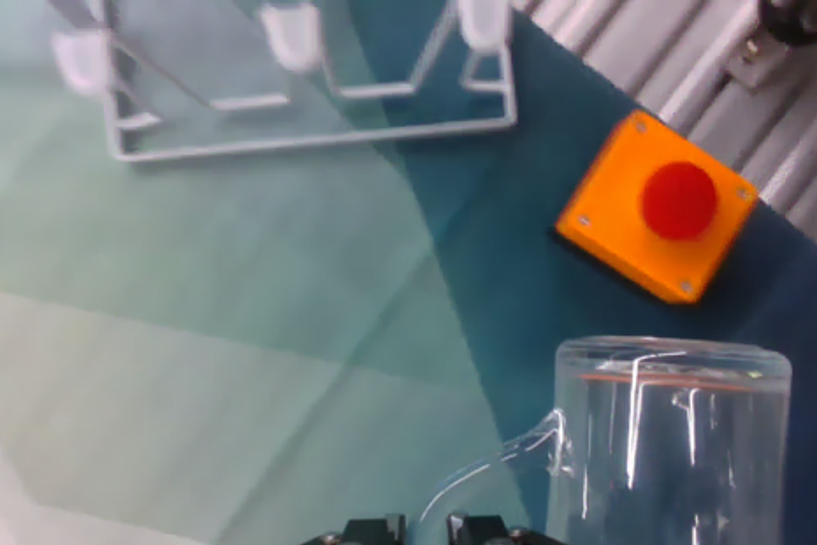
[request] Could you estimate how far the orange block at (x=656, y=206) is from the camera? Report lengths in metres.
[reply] roughly 0.441 metres
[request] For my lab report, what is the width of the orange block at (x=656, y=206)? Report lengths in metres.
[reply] roughly 0.086 metres
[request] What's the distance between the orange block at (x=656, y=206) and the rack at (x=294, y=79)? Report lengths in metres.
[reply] roughly 0.234 metres
